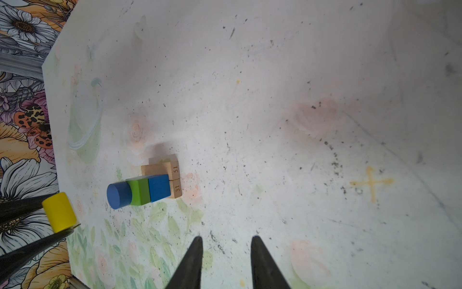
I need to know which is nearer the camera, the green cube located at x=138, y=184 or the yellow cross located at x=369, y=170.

It's the yellow cross.

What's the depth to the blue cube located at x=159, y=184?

Estimated at 22.1 centimeters.

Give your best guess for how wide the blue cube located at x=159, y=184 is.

About 2.7 centimeters.

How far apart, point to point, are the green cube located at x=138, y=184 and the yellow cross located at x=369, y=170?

Estimated: 23.3 centimeters.

